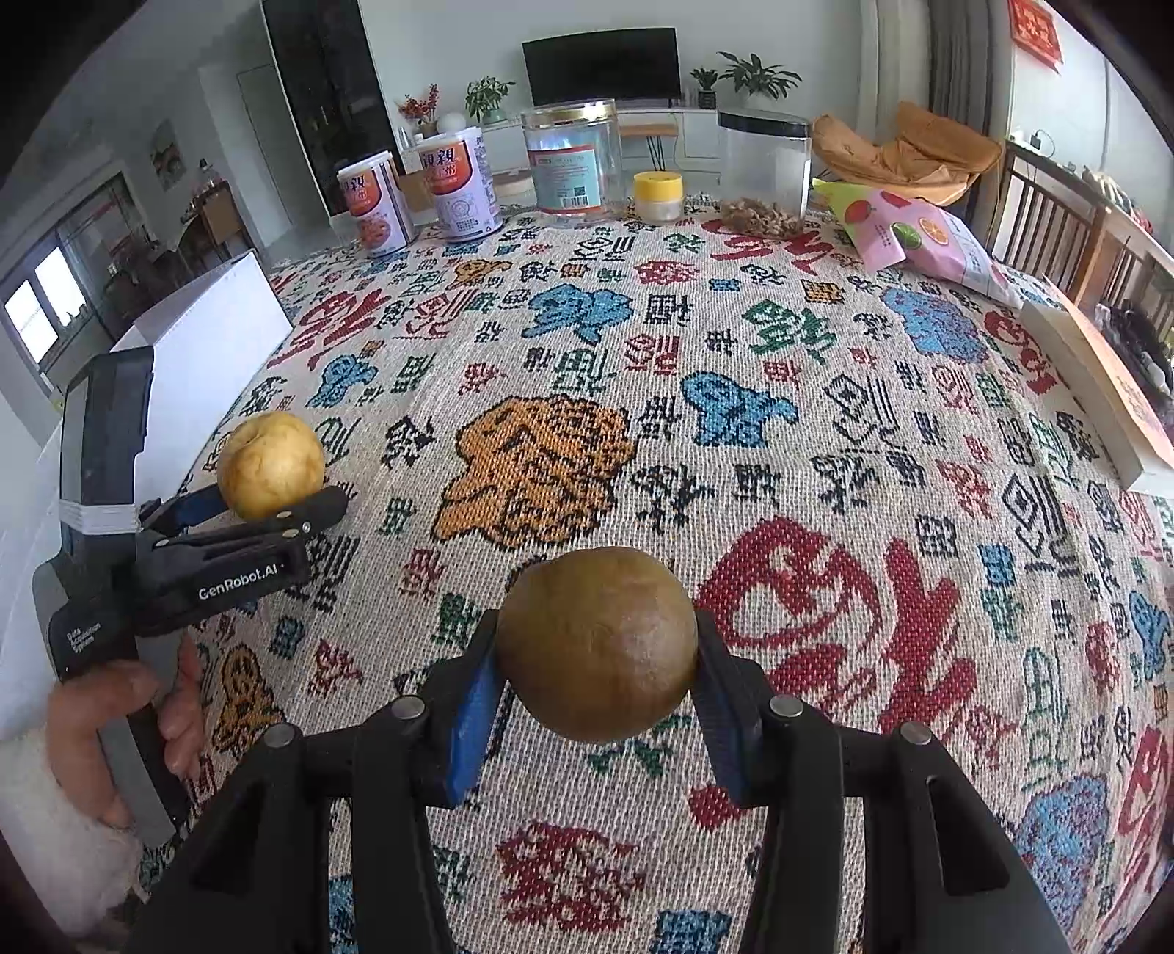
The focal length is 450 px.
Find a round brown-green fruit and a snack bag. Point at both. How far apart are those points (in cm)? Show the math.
Round brown-green fruit: pixel (596, 630), depth ≈ 8.8 cm
Snack bag: pixel (890, 227), depth ≈ 25.3 cm
Gap across the image ≈ 34.5 cm
Depth gap = 25.3 - 8.8 = 16.5 cm
Total distance = √(gap across the image² + depth gap²) = √(34.5² + 16.5²) = 38.2 cm
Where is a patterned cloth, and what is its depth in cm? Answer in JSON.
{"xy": [862, 465], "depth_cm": 18.1}
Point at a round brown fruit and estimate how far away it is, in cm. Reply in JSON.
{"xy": [271, 465], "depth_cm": 17.4}
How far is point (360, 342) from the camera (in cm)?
30.4
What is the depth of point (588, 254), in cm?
33.1
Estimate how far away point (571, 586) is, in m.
0.094
